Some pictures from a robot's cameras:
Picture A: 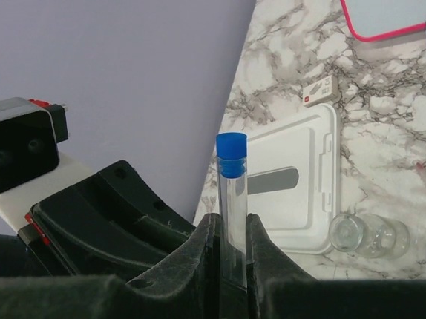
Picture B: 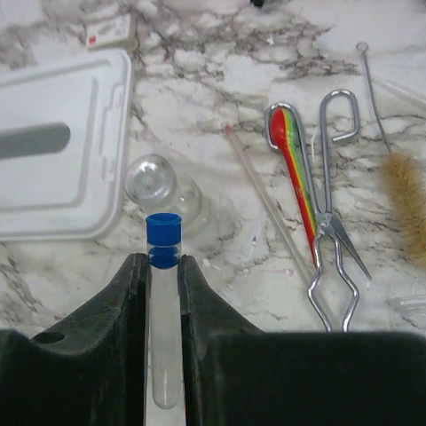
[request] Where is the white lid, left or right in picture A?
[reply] right
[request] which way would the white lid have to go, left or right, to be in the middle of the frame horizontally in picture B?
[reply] right
